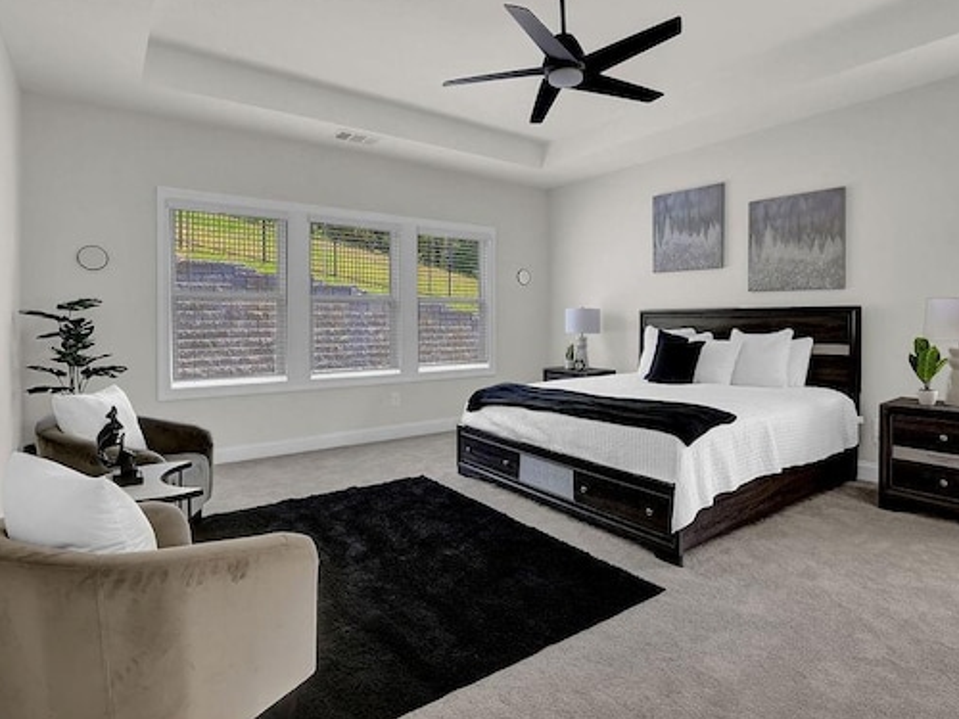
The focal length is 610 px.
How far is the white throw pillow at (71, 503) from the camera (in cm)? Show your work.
Edge pixels: (2, 494), (156, 534)
Physical size ~ 36.8 cm
Apparent size = sqrt((156 - 2)**2 + (534 - 494)**2) = 159 px
Depth = focal length * physical size / apparent size = 610 * 36.8 / 159 = 141.2 cm
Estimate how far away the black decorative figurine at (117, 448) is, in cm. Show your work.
Edge pixels: (108, 410), (137, 485)
Physical size ~ 34.3 cm
Apparent size = sqrt((137 - 108)**2 + (485 - 410)**2) = 80 px
Depth = focal length * physical size / apparent size = 610 * 34.3 / 80 = 261.5 cm
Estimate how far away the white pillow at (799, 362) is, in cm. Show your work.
Edge pixels: (804, 337), (794, 387)
Physical size ~ 38.1 cm
Apparent size = sqrt((804 - 794)**2 + (387 - 337)**2) = 51 px
Depth = focal length * physical size / apparent size = 610 * 38.1 / 51 = 455.7 cm
